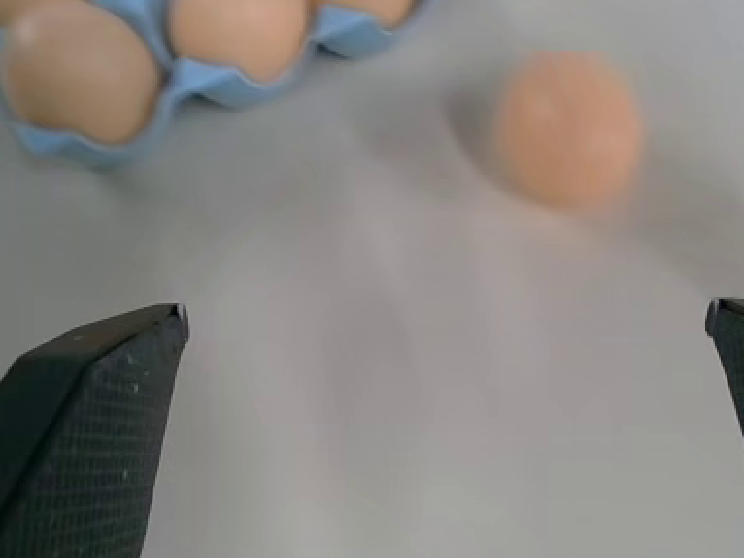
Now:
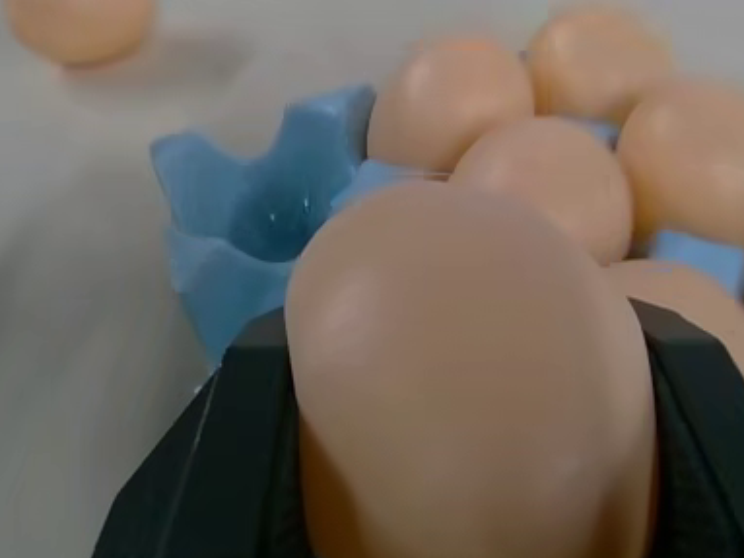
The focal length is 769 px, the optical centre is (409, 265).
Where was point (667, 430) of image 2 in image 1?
on the gripper
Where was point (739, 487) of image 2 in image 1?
on the gripper
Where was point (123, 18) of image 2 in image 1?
out of view
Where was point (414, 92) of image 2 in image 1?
out of view
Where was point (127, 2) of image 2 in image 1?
out of view
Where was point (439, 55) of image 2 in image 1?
out of view
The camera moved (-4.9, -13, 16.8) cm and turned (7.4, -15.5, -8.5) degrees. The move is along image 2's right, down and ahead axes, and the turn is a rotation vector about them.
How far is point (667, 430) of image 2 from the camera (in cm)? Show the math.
In image 1: it moves with the camera, so can't triangulate
Depth ~ 6.8 cm
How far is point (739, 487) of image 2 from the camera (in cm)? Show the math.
In image 1: it moves with the camera, so can't triangulate
Depth ~ 5.9 cm
